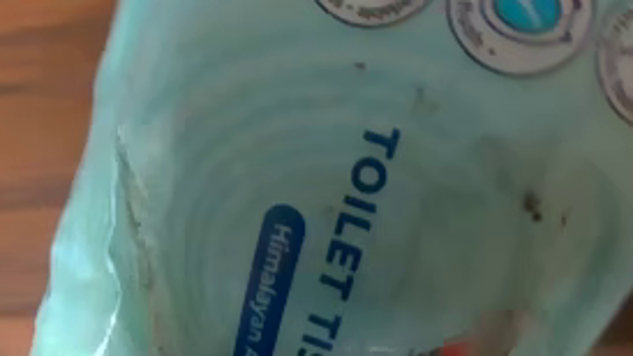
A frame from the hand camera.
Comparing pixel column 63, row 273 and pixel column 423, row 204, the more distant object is pixel column 63, row 273.
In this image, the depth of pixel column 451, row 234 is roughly 0.088 meters.
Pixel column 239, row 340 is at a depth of 0.089 meters.
